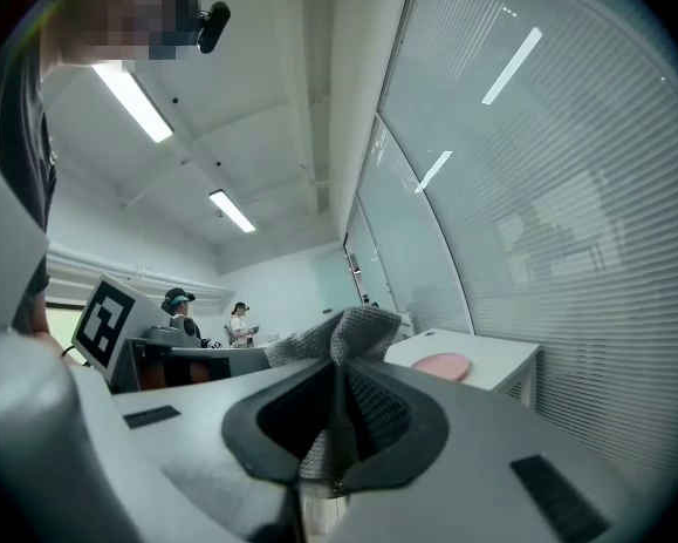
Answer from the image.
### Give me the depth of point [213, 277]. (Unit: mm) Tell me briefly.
The distance between the lens and point [213, 277] is 3605 mm.

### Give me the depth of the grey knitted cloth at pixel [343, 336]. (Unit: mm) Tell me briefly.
The distance between the lens and the grey knitted cloth at pixel [343, 336] is 108 mm.

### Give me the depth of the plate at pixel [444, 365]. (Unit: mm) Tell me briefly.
The distance between the lens and the plate at pixel [444, 365] is 628 mm.

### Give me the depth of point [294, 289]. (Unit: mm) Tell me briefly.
The distance between the lens and point [294, 289] is 3823 mm.

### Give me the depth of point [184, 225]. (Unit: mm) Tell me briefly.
The distance between the lens and point [184, 225] is 2788 mm.

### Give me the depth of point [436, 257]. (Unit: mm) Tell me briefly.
The distance between the lens and point [436, 257] is 995 mm.

